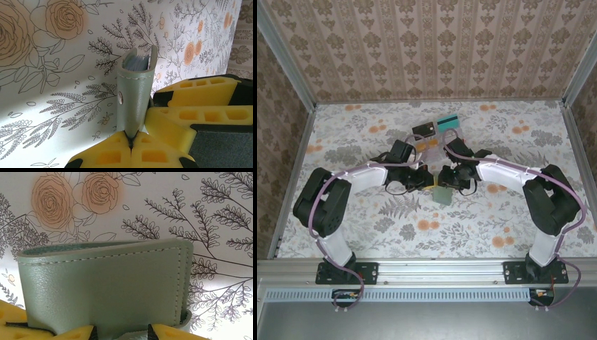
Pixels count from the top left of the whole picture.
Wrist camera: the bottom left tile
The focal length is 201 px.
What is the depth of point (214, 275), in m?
0.112
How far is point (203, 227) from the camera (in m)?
0.108
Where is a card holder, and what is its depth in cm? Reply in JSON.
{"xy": [103, 288], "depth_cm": 8.4}
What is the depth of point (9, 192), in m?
0.161
